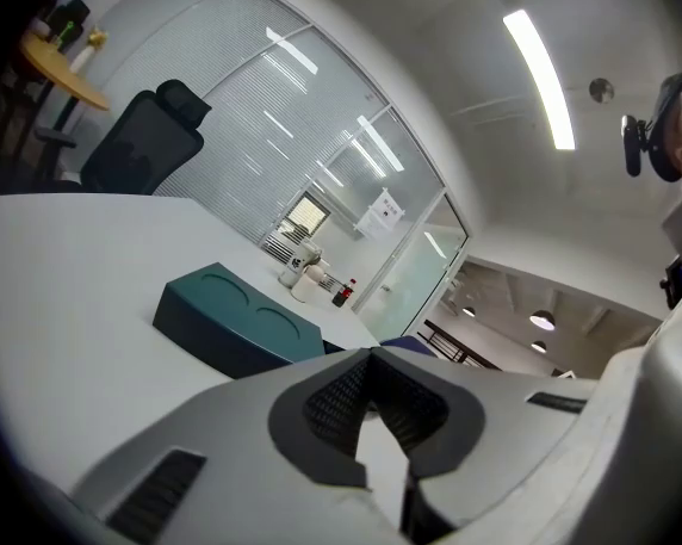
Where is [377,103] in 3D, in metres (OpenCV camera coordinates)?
(0.292, -1.537, 1.207)

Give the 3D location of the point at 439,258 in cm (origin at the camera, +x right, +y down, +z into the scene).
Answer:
(129.9, -18.0, 215.1)

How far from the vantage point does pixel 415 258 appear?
198.1cm

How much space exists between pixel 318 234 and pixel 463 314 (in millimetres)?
6149

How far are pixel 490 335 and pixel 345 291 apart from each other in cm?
609.1

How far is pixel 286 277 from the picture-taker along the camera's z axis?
2.163 ft

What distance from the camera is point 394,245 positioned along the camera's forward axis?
177.2 cm

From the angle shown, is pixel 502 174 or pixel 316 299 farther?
pixel 502 174

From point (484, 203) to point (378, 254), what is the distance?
206.5cm

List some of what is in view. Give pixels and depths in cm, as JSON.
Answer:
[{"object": "box", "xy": [240, 328], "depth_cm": 20.7}]

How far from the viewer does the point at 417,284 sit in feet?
7.034

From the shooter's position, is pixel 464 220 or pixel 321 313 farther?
pixel 464 220

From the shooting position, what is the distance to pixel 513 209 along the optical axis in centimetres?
199.4

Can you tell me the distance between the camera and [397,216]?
167.2 centimetres

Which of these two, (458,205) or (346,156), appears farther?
(458,205)

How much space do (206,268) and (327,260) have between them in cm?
131.8

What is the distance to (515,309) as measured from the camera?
4.014m

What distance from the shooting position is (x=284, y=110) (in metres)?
1.032
